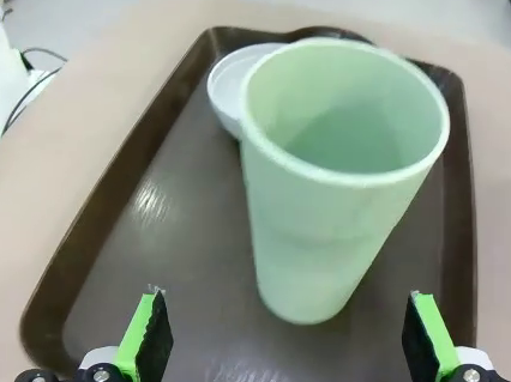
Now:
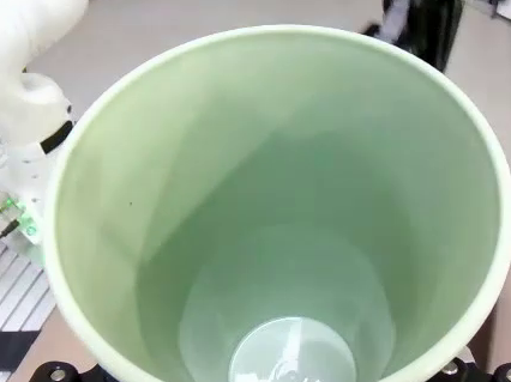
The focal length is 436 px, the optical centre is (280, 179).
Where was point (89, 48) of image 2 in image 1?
[39, 25]
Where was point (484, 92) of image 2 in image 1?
[441, 27]
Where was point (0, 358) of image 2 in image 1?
out of view
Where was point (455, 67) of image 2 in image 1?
[409, 7]
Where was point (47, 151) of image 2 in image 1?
out of view
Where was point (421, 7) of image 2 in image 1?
out of view
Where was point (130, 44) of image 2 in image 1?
[79, 16]
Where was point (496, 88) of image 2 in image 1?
[453, 23]
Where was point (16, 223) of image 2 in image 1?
out of view
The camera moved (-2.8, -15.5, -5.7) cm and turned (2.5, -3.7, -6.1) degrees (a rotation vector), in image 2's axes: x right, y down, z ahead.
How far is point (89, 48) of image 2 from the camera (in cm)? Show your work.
Match in image 1: (39, 25)
Lens distortion: too large to triangulate
Depth by eye ≈ 231.3 cm
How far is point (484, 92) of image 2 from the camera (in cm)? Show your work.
Match in image 1: (441, 27)
Lens distortion: too large to triangulate
Depth by eye ≈ 225.8 cm
